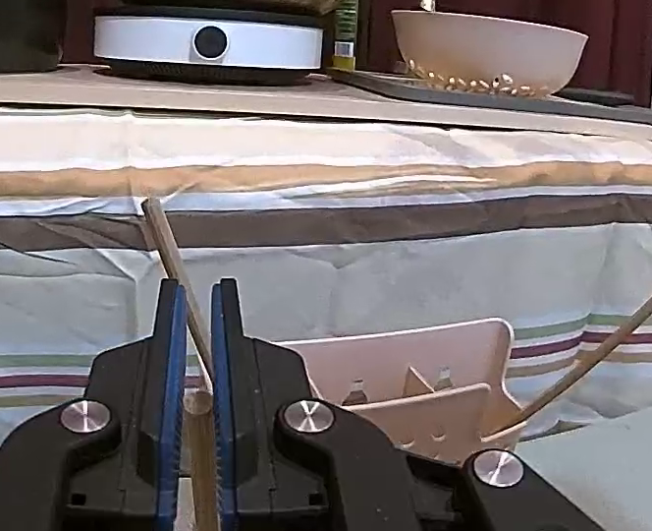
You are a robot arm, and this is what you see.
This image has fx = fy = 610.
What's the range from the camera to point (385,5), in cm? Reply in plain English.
The estimated depth of point (385,5) from the camera is 95.5 cm.

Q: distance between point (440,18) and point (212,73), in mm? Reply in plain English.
The 3D distance between point (440,18) and point (212,73) comes to 237 mm.

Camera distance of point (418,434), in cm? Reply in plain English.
Point (418,434) sits 29.2 cm from the camera.

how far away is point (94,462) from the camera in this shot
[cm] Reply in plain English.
In camera coordinates, point (94,462) has a depth of 7.2 cm.

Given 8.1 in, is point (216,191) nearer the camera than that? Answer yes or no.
No

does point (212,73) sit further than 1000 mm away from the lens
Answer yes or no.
No

